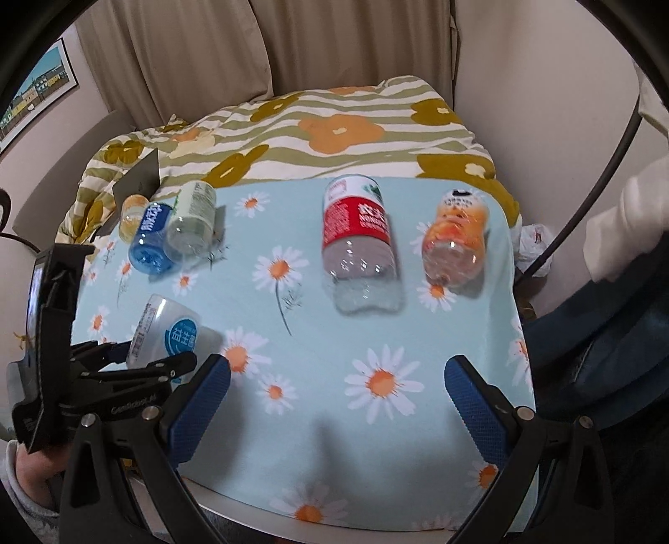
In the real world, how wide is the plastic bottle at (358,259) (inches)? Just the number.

2.3

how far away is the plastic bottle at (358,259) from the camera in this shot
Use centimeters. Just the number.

20.9

